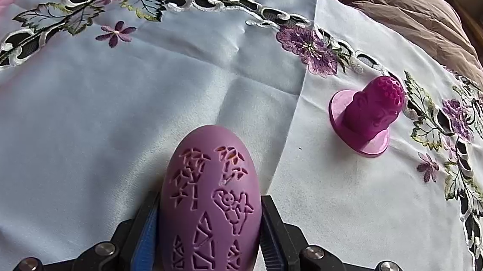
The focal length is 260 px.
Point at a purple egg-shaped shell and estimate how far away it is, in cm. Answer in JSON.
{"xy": [209, 217], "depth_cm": 9.6}
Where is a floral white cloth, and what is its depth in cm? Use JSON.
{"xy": [121, 42], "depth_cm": 17.0}
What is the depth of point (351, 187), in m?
0.14
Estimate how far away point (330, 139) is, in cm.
15.7
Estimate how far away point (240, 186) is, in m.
0.10
